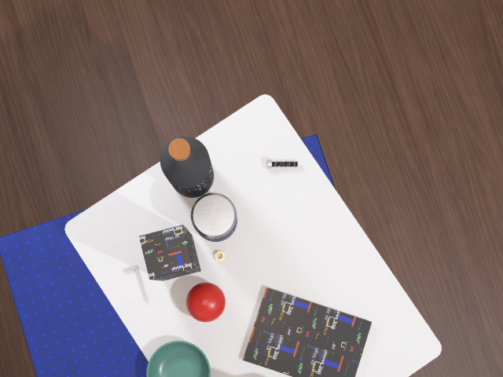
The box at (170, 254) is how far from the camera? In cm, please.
131 centimetres.
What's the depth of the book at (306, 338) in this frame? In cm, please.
150 centimetres.
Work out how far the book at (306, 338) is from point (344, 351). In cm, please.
7 centimetres.
